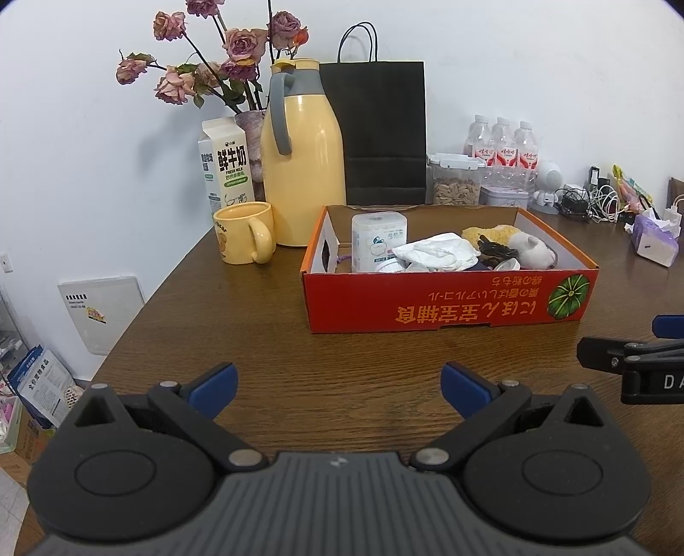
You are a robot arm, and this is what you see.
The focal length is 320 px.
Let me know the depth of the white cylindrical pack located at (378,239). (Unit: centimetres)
36.7

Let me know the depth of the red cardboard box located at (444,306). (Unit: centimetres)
29.9

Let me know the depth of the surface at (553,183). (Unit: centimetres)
64.8

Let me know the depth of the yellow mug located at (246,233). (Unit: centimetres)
46.0

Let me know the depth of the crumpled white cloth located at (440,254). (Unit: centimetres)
33.7

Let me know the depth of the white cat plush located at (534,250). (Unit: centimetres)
34.2

